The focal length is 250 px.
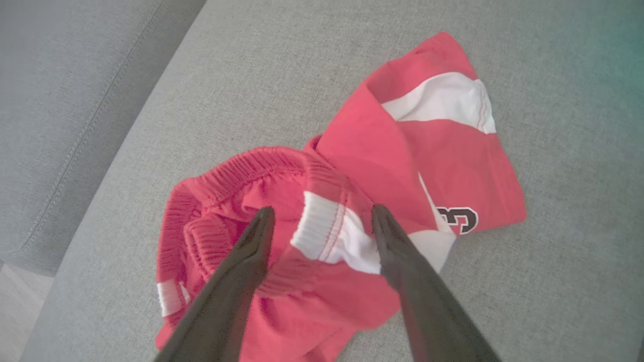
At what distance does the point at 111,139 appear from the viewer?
0.340 m

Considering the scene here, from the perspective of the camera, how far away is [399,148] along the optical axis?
0.129 meters

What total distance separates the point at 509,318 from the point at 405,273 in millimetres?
140

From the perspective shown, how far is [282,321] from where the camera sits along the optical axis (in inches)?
5.10

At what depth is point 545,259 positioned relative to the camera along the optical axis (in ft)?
0.525

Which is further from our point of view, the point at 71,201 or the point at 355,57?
the point at 71,201

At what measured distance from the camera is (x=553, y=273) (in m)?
0.158

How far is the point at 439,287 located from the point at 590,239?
0.591 ft

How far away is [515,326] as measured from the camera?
15.5 cm

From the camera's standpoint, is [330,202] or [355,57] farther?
[355,57]

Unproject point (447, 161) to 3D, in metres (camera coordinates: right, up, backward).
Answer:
(0.077, 0.019, -0.149)

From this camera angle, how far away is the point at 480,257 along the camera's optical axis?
0.163 meters

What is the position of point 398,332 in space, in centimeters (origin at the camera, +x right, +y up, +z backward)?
(5.0, -9.3, -16.0)

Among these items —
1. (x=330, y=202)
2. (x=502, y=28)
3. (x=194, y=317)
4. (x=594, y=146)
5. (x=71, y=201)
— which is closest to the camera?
(x=194, y=317)

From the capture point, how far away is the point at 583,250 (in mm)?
160

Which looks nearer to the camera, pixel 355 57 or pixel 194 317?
pixel 194 317

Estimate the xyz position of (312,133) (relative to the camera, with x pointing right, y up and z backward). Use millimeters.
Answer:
(-7, 47, -196)

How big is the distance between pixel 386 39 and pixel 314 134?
10.2 centimetres

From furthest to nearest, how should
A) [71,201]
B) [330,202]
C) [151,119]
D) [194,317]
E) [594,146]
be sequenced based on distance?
[71,201] → [151,119] → [594,146] → [330,202] → [194,317]

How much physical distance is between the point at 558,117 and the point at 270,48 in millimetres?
241

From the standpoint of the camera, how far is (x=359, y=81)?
19.8cm

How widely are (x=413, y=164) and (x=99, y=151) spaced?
0.415 meters

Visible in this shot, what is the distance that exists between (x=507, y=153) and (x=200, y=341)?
208mm
